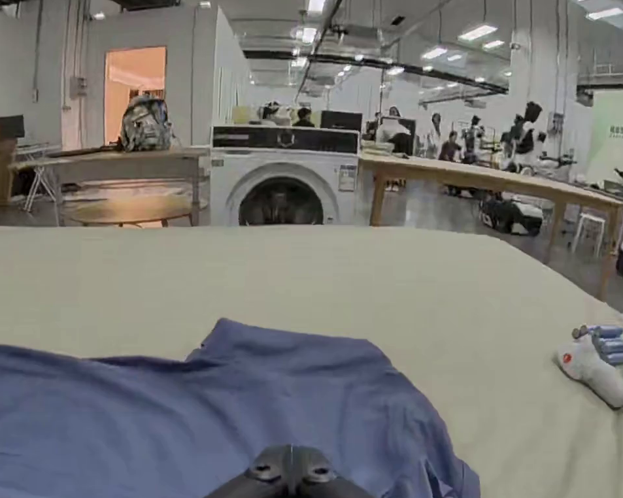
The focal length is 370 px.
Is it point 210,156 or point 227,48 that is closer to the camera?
point 210,156

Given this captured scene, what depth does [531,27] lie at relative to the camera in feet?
16.788

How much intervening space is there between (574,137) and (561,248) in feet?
11.167

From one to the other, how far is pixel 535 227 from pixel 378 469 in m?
4.388

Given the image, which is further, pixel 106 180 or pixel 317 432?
pixel 106 180

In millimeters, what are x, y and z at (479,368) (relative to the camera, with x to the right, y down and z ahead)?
(213, 145, 420)

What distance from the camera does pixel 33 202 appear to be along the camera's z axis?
383.4 centimetres

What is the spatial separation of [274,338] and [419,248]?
59.5 centimetres

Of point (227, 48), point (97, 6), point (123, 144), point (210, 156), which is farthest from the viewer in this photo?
point (227, 48)

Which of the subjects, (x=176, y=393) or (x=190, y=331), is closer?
(x=176, y=393)

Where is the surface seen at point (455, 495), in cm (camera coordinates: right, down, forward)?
(11.4, 18.5, 22.9)

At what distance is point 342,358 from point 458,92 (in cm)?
868.3

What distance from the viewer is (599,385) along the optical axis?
359 millimetres

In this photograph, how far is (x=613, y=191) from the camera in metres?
3.555

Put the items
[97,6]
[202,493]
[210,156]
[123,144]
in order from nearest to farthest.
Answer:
[202,493] → [210,156] → [123,144] → [97,6]

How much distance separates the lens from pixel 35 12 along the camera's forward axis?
4198 millimetres

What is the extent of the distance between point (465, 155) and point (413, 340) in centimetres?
681.6

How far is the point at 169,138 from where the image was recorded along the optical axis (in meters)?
1.610

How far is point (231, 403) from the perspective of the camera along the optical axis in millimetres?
325

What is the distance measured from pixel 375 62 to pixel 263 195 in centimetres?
749.6

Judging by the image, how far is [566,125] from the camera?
547.8 cm

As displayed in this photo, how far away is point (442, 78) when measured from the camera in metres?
7.489

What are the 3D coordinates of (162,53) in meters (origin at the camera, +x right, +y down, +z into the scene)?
(-2.510, -3.449, 5.584)
